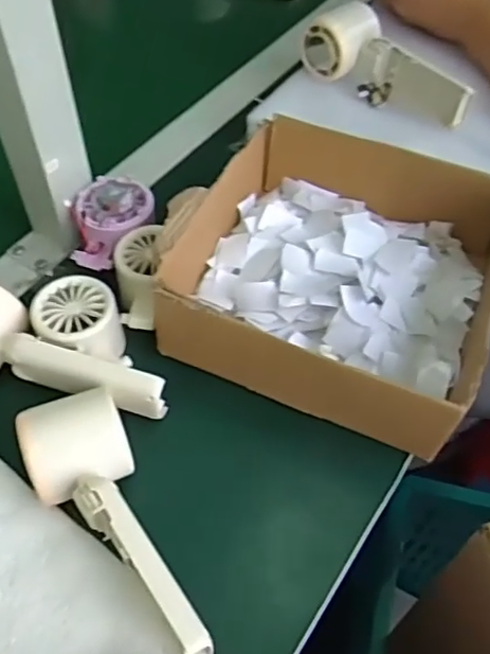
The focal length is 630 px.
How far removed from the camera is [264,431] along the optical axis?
1.396 ft

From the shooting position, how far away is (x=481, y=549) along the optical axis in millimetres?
388

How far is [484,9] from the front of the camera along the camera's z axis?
574 mm

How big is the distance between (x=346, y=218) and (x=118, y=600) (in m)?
0.301

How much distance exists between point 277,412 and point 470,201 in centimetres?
21.0

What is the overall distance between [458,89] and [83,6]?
696mm

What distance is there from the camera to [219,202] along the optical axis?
0.459m

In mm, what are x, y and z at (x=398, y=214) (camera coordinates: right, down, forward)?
(121, -88, 496)

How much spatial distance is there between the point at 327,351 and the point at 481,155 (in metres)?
0.233

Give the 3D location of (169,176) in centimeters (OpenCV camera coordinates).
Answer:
(-6.7, -13.3, 55.4)

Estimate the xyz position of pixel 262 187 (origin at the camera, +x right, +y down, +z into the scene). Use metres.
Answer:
(0.015, -0.118, 0.531)

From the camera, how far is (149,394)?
382mm

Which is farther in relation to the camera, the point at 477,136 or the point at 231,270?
the point at 477,136

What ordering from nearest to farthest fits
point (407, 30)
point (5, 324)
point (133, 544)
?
point (133, 544) < point (5, 324) < point (407, 30)

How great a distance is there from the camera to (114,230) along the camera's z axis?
0.453 metres

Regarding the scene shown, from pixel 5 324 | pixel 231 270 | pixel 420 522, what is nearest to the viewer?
pixel 5 324

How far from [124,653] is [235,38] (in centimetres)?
79.2

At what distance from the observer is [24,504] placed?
1.199 ft

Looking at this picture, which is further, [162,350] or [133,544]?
[162,350]

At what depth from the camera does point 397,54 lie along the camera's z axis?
53.6 cm

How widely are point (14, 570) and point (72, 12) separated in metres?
0.893

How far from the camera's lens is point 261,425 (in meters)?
0.426

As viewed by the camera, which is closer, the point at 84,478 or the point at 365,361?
the point at 84,478
